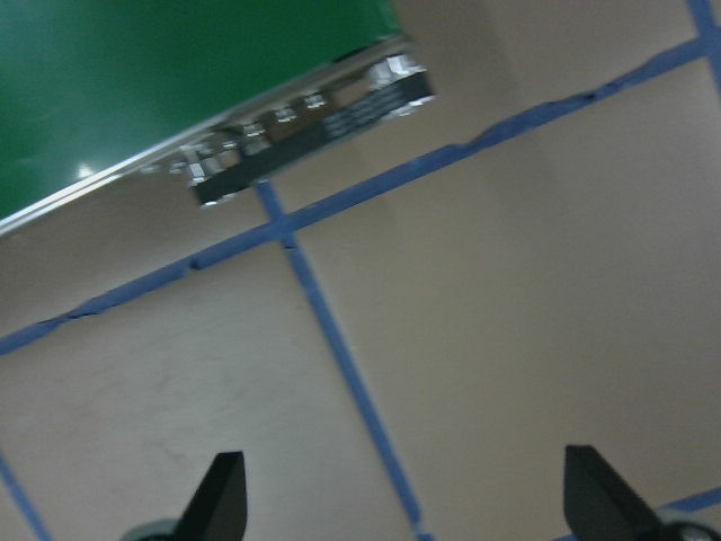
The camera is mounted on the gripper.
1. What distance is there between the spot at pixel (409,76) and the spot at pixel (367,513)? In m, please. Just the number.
0.256
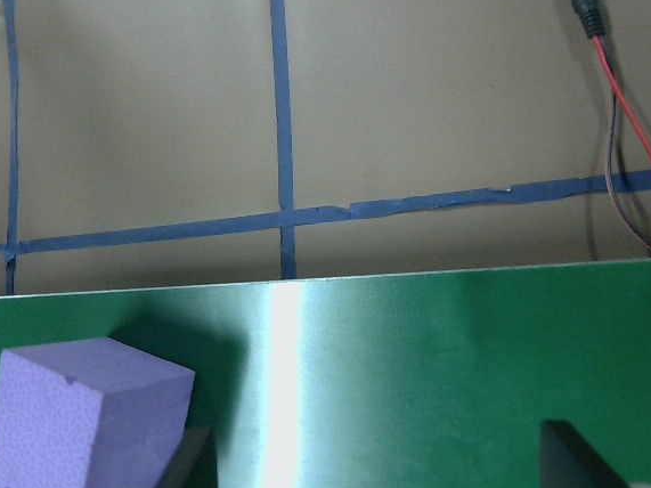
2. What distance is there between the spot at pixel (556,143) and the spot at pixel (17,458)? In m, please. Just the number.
0.293
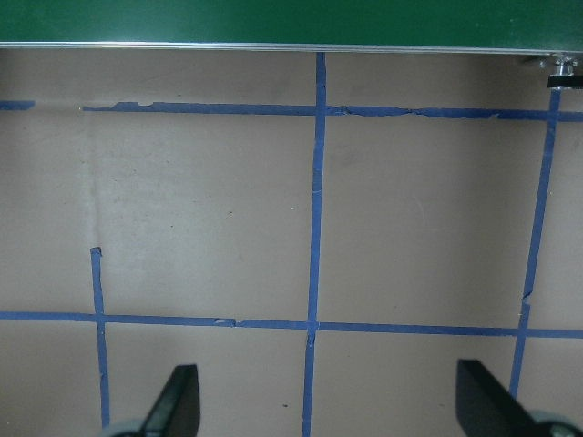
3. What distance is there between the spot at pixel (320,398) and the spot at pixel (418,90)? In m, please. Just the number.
0.367
